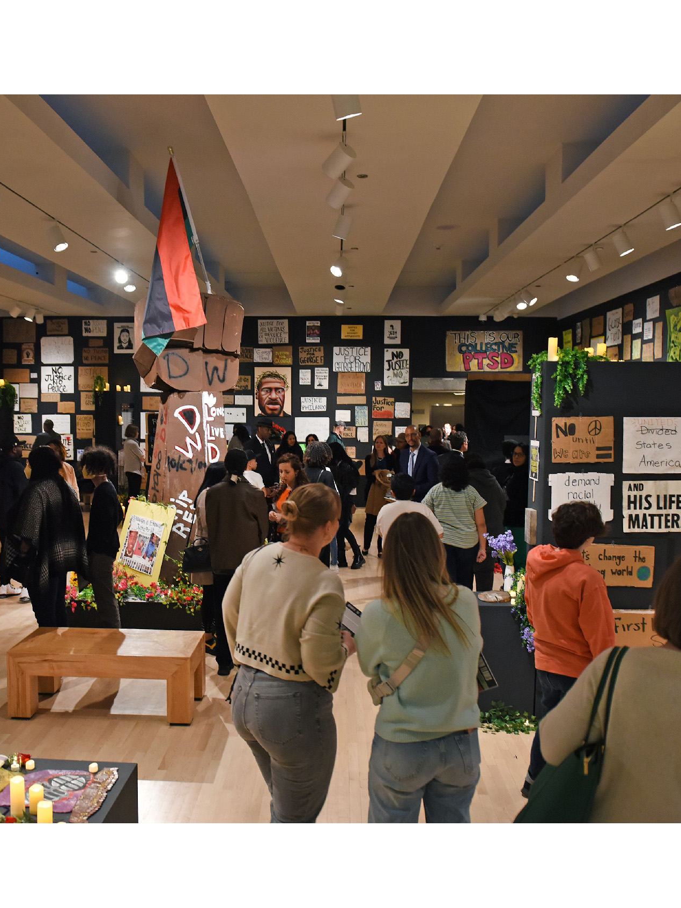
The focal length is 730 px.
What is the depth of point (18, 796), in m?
2.389
